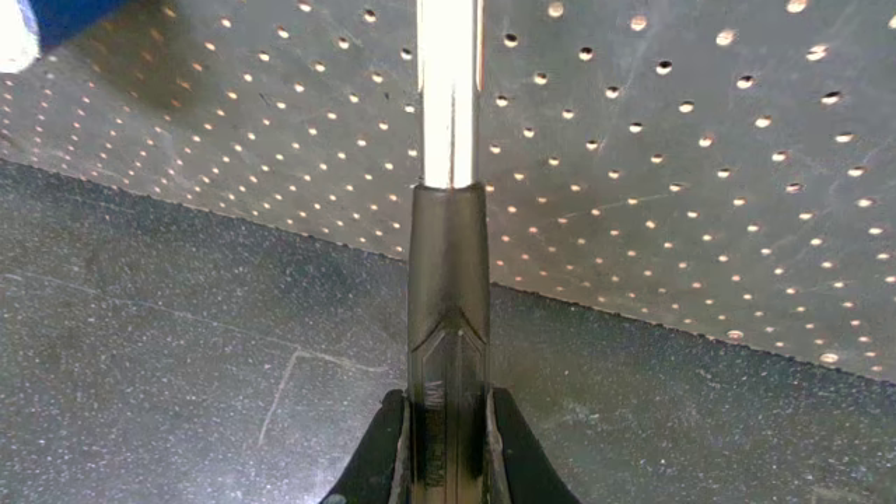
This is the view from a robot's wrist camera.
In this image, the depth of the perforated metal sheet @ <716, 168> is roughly 175 mm.
